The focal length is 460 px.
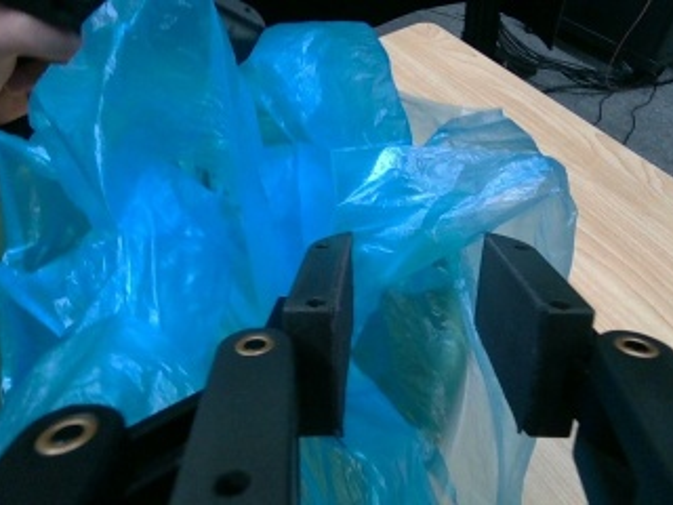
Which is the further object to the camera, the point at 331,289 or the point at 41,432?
the point at 331,289

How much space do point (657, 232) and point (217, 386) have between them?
0.442 meters

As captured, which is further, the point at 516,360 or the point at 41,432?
the point at 516,360

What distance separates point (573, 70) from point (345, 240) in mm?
1708

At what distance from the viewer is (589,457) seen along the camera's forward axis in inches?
2.68

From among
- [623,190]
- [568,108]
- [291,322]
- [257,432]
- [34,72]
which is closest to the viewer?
[257,432]

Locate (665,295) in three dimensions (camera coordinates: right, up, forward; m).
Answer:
(0.265, -0.035, 0.347)

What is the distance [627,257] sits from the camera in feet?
1.222

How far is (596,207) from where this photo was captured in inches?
16.14

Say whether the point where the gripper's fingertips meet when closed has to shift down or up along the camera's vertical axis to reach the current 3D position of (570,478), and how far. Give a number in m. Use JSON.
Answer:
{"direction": "down", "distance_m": 0.137}

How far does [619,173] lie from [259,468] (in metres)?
0.490

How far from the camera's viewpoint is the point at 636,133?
4.330 feet

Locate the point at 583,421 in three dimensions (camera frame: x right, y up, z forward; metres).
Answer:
(0.040, -0.027, 0.071)

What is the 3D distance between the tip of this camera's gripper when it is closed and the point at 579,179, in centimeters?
39.9

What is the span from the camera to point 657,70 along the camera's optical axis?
4.574ft

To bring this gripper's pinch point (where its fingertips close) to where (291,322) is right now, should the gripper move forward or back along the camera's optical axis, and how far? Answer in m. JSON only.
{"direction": "back", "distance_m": 0.036}

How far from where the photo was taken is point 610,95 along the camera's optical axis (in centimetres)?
143.9

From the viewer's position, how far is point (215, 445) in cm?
5.3

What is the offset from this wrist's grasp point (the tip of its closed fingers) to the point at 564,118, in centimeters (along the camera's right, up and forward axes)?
(23.7, 15.8, 37.8)

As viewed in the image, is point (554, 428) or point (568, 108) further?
point (568, 108)

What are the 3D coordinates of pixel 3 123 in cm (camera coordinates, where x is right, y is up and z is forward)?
(-17.9, 7.0, 25.9)

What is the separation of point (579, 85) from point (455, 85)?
1203mm

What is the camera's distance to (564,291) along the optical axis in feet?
0.251

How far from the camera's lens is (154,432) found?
6.4cm

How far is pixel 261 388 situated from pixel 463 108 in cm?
51.4

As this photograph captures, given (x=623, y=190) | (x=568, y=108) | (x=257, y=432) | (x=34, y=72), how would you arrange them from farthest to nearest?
(x=568, y=108) > (x=623, y=190) > (x=34, y=72) > (x=257, y=432)
